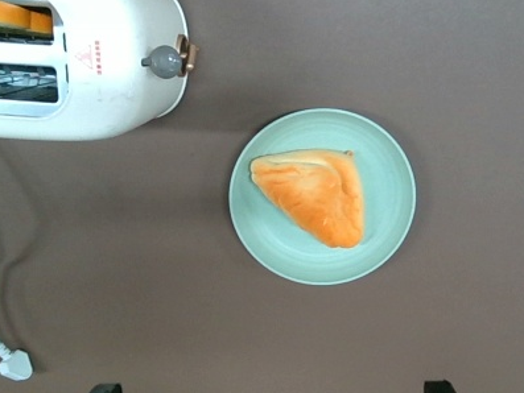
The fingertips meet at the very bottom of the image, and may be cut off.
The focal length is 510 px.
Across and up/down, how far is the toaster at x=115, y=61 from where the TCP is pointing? 131 mm left and 128 mm up, roughly.
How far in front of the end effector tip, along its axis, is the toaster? Around 225 mm to go.
